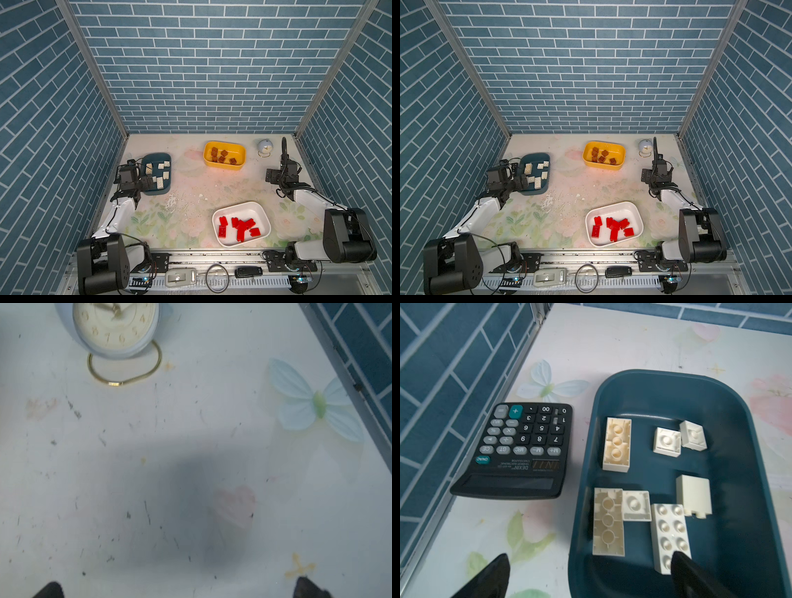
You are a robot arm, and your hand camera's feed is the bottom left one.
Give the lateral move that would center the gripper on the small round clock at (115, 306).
Should be 1.8 inches to the left.
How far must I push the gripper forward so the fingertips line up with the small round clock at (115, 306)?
Looks like 6.0 inches.
